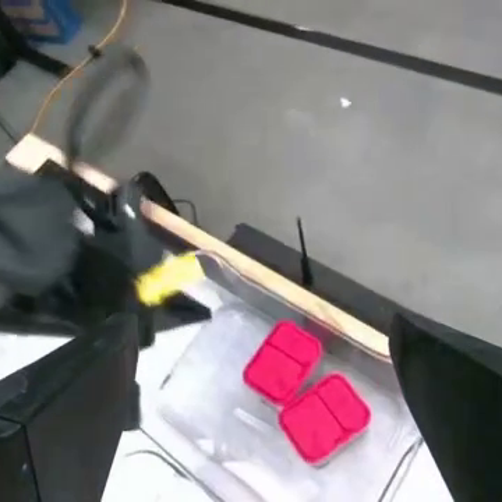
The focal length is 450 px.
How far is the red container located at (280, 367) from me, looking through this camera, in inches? The camera is 15.2 inches from the red container located at (280, 367).
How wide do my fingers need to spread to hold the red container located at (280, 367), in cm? I'd estimate 4.5 centimetres.
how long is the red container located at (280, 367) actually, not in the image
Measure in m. That's around 0.066 metres.
